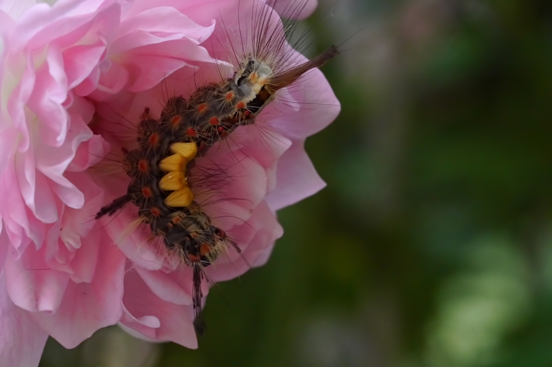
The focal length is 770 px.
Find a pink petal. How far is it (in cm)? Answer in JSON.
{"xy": [89, 301], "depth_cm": 8.1}
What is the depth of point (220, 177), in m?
0.086
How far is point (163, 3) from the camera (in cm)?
7.6
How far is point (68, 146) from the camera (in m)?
0.072
